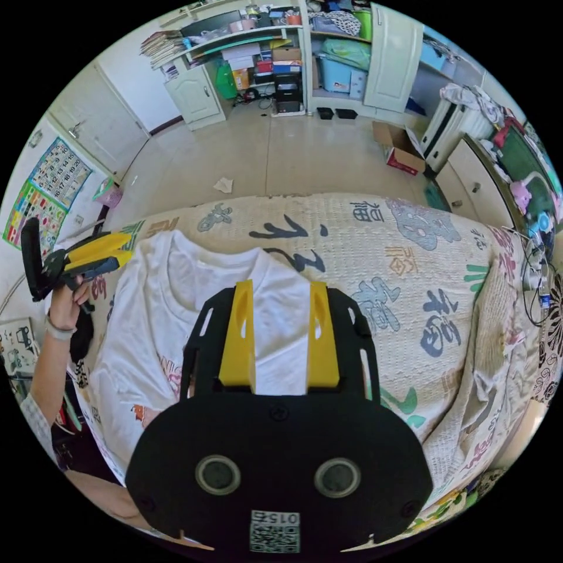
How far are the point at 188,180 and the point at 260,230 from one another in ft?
3.867

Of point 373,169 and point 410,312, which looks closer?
point 410,312

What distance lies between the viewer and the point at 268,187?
2.825 feet

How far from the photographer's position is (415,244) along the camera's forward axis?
0.770 feet

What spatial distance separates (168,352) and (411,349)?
0.410 metres

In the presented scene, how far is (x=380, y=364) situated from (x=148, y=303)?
0.422 m

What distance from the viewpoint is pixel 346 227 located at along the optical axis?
0.827 ft

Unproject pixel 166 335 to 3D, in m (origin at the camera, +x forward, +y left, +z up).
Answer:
(0.241, 0.204, -0.087)

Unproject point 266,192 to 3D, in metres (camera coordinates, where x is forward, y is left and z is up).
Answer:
(0.846, 0.091, 0.527)

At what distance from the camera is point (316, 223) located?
10.20 inches

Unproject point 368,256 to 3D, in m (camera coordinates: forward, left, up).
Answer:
(0.238, -0.137, 0.046)

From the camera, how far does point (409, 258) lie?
23.0 cm

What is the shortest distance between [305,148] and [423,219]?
41.69 inches

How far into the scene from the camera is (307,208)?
0.883ft

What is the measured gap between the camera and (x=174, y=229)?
0.293m

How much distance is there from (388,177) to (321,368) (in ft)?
4.149

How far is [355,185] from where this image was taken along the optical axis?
818mm

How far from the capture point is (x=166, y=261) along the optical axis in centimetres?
27.3

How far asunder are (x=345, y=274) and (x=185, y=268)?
0.273m

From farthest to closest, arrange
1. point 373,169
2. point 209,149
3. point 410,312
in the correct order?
point 209,149, point 373,169, point 410,312

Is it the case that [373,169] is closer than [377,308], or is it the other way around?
[377,308]

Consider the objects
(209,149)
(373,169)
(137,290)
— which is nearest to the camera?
(137,290)
